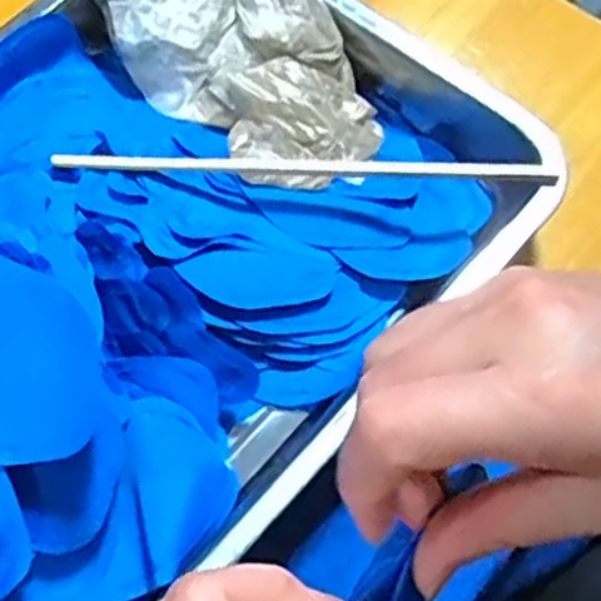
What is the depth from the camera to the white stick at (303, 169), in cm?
38.6
